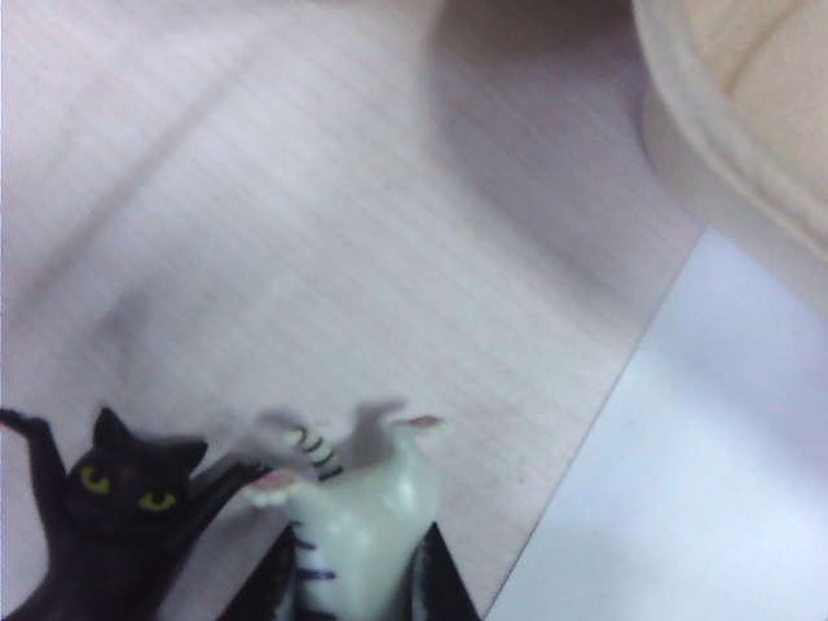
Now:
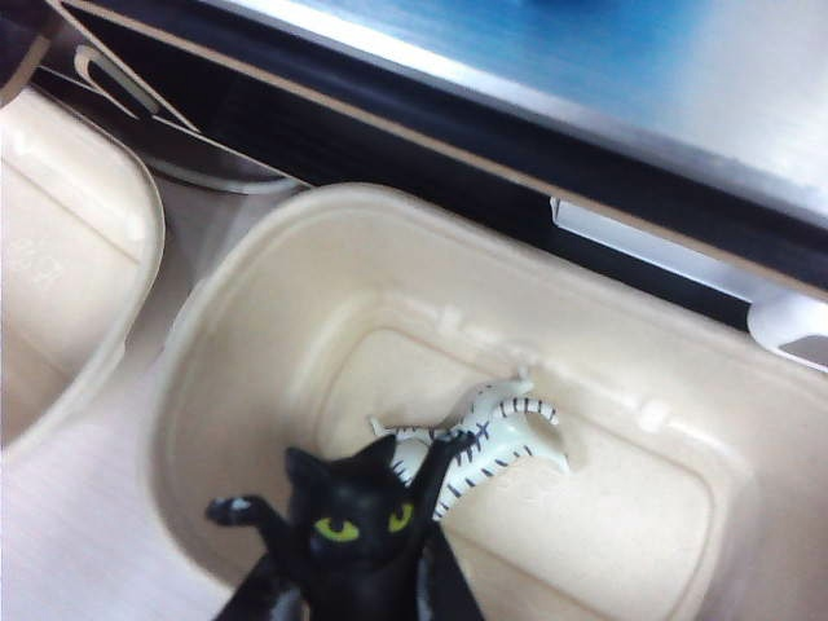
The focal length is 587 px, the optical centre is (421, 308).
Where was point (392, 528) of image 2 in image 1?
moved
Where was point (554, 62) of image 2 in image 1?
out of view
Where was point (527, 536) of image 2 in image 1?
out of view
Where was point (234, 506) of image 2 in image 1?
on the gripper
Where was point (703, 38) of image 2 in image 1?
out of view
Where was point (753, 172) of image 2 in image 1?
out of view
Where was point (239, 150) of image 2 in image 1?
out of view
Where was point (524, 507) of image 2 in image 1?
out of view
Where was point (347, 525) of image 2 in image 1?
moved
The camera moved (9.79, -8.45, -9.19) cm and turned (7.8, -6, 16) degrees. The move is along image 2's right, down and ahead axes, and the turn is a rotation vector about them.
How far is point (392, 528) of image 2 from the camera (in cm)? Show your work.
In image 1: it moved, so can't triangulate
Depth ~ 8.8 cm
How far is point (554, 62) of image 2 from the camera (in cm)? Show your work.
In image 1: out of view, so can't triangulate
Depth ~ 8.8 cm
